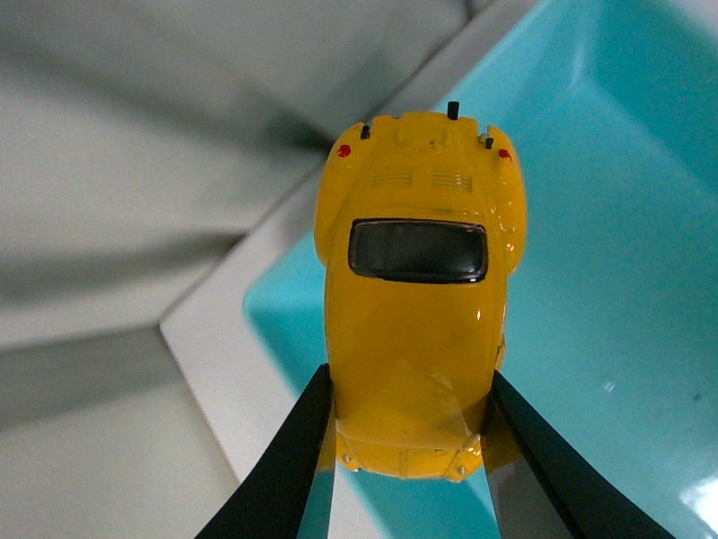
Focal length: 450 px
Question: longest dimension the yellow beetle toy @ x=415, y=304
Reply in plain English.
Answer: The longest side of the yellow beetle toy @ x=415, y=304 is approximately 8 centimeters.

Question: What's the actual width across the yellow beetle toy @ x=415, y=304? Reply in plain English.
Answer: Side to side, the width of the yellow beetle toy @ x=415, y=304 is about 4 centimeters.

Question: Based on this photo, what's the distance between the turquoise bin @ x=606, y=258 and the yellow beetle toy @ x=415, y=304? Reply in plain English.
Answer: The real-world distance between the turquoise bin @ x=606, y=258 and the yellow beetle toy @ x=415, y=304 is approximately 22 centimeters.

